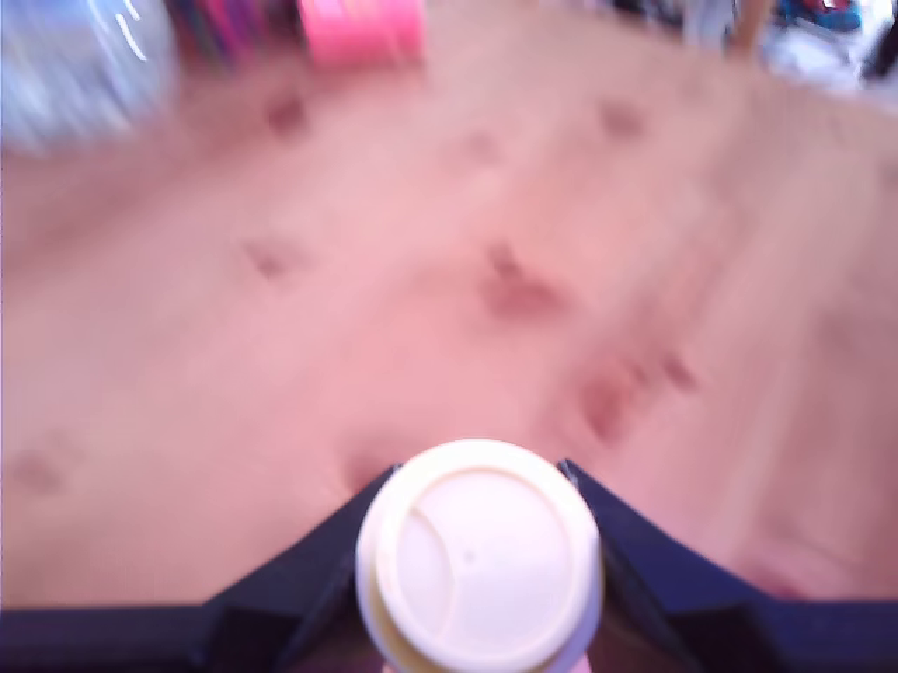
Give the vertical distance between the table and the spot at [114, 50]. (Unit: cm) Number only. 2.8
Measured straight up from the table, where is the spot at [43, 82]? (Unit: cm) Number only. 2.1
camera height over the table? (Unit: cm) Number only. 22.1
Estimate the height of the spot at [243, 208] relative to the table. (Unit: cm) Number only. 0.0
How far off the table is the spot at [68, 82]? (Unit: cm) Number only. 1.8
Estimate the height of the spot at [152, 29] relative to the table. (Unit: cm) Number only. 3.0
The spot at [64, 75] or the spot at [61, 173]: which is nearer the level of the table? spot at [61, 173]
